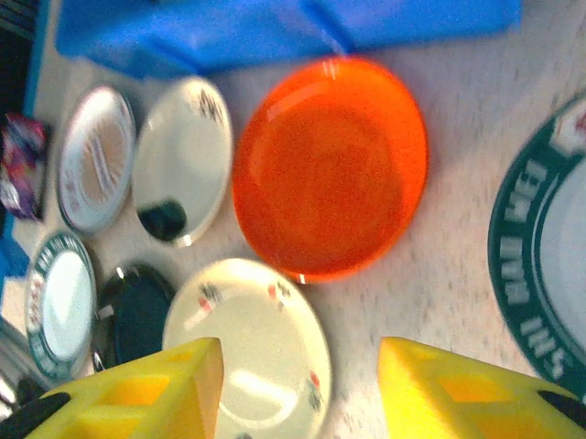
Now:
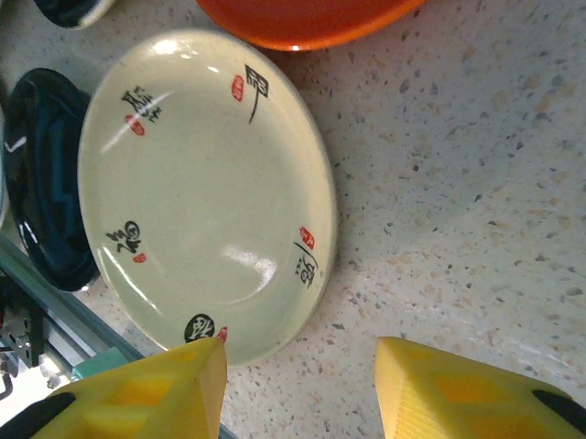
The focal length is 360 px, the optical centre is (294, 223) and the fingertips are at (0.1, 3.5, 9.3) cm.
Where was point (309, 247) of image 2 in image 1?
[316, 385]
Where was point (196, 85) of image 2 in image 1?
[246, 287]
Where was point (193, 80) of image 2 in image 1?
[244, 283]
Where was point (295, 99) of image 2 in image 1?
[305, 304]
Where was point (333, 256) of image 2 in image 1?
[331, 391]
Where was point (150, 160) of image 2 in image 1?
[213, 327]
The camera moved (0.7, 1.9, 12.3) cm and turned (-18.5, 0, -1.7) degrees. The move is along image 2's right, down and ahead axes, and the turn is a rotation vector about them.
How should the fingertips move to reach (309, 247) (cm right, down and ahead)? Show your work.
Match in image 1: (316, 385)
Lens distortion: small, but the shift is too small to rely on once the turn is undone
Depth by eye: about 14.6 cm
Right of the camera = (x - centre x) * depth / focal length = (309 - 294) * 14.6 / 360 = 0.6 cm
Down from the camera = (y - centre y) * depth / focal length = (247 - 223) * 14.6 / 360 = 1.0 cm
From the fingertips = (right, down, depth) - fingertips = (0.6, 1.0, 14.6) - (0.1, 3.5, 9.3) = (0.5, -2.5, 5.3) cm
If I closed now, would that point be between the fingertips? no
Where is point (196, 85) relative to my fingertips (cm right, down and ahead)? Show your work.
Match in image 1: (246, 287)
Lens distortion: small
Without the rotation = (246, 287) rotated by (18.5, 0, 1.7) degrees = (246, 168)
Disparity in y = 168 - 85 = 83 px
Pixels from centre = 168 - 223 = -55 px
Depth = (focal length * move down - pixels from centre * move ahead) / disparity = (360 * 1.9 - (-55) * 12.3) / 83 = (684 - (-676.5)) / 83 = 1360.5 / 83 = 16.4 cm
Right of the camera = (x - centre x) * depth / focal length = (196 - 294) * 16.4 / 360 = -4.5 cm
Down from the camera = (y - centre y) * depth / focal length = (85 - 223) * 16.4 / 360 = -6.3 cm
From the fingertips = (right, down, depth) - fingertips = (-4.5, -6.3, 16.4) - (0.1, 3.5, 9.3) = (-4.6, -9.8, 7.1) cm
If I closed now, would that point be between the fingertips? no
